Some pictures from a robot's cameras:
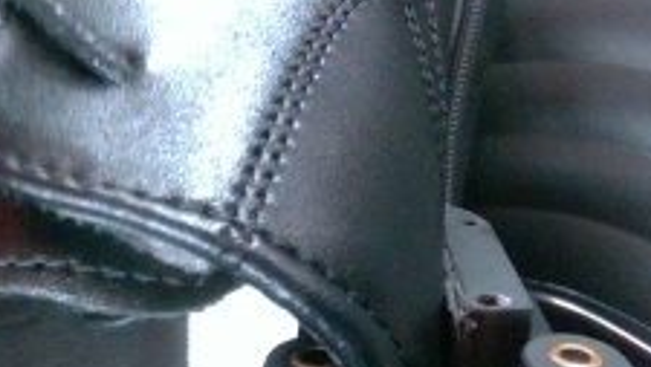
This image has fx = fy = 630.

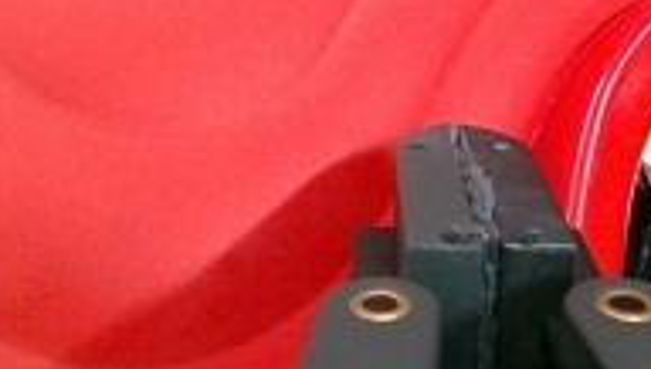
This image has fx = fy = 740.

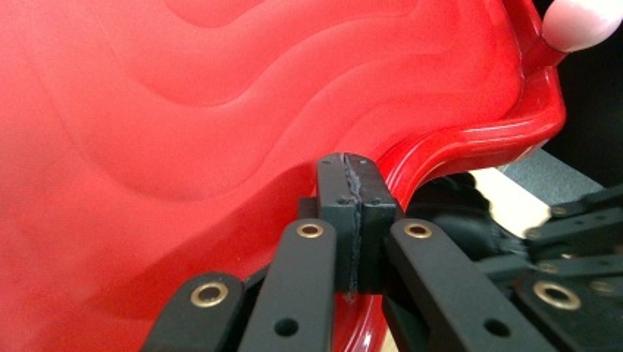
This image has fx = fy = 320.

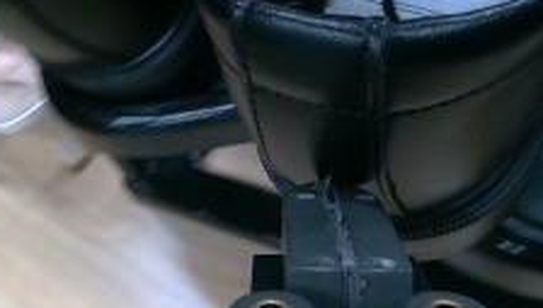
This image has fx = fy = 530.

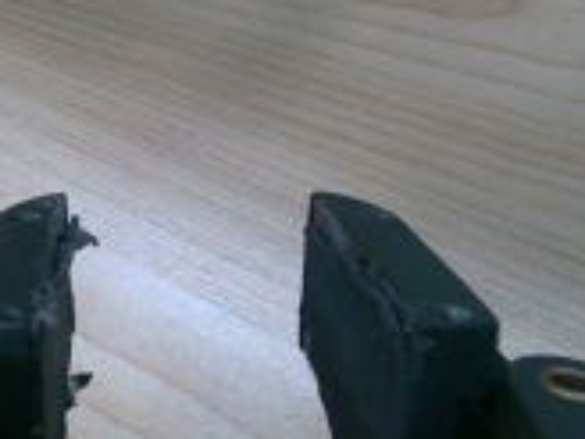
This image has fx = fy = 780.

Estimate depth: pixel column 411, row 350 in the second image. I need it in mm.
About 67 mm.
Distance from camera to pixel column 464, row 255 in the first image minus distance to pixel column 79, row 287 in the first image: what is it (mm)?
Depth difference is 25 mm.
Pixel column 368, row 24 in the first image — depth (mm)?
About 81 mm from the camera.
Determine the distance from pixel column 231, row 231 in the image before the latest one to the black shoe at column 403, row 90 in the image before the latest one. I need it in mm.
229 mm or so.
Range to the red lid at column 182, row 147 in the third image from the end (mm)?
126 mm, roughly.
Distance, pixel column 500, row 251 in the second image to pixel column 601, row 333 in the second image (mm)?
Around 17 mm, point to point.
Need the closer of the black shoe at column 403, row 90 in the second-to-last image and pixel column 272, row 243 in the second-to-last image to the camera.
The black shoe at column 403, row 90 in the second-to-last image sits closer.
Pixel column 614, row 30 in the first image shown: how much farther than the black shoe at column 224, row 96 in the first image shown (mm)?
Something like 91 mm.
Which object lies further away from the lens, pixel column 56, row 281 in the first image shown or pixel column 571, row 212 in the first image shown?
Pixel column 571, row 212 in the first image shown is the more distant one.
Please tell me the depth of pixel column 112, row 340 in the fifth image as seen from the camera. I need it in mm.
Close to 160 mm.
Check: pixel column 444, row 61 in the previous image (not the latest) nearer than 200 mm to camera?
yes
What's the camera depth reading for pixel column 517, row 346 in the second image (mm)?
It's roughly 84 mm from the lens.
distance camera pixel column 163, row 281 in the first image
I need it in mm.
The depth is 64 mm.
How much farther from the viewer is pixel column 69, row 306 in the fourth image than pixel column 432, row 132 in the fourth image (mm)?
205 mm more distance.
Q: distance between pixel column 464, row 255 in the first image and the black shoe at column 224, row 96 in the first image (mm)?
It's about 43 mm.
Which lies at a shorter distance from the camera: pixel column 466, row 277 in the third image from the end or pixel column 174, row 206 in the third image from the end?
That would be pixel column 466, row 277 in the third image from the end.
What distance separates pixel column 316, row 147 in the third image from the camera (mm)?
About 141 mm.
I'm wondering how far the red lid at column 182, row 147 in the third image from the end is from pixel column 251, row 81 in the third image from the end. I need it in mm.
Somewhere around 38 mm.
